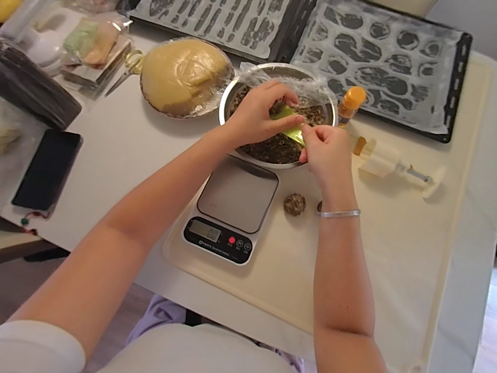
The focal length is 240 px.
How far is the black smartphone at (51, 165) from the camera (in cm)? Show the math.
Edge pixels: (68, 131), (31, 209)
True size across the view ≈ 17.3 cm
Apparent size = √((68 - 31)² + (209 - 131)²) = 86 px
Distance = focal length × true size / apparent size = 240 × 17.3 / 86 = 48.3 cm
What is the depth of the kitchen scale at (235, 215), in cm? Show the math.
Edge pixels: (252, 164), (212, 253)
True size across the view ≈ 18.2 cm
Apparent size = √((252 - 212)² + (253 - 164)²) = 98 px
Distance = focal length × true size / apparent size = 240 × 18.2 / 98 = 44.6 cm
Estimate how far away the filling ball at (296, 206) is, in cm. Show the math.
Edge pixels: (294, 193), (294, 216)
True size across the view ≈ 4.4 cm
Apparent size = 216 - 193 = 23 px
Distance = focal length × true size / apparent size = 240 × 4.4 / 23 = 45.9 cm
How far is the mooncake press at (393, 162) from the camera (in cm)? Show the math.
Edge pixels: (353, 148), (440, 184)
True size across the view ≈ 18.2 cm
Apparent size = √((440 - 353)² + (184 - 148)²) = 94 px
Distance = focal length × true size / apparent size = 240 × 18.2 / 94 = 46.5 cm
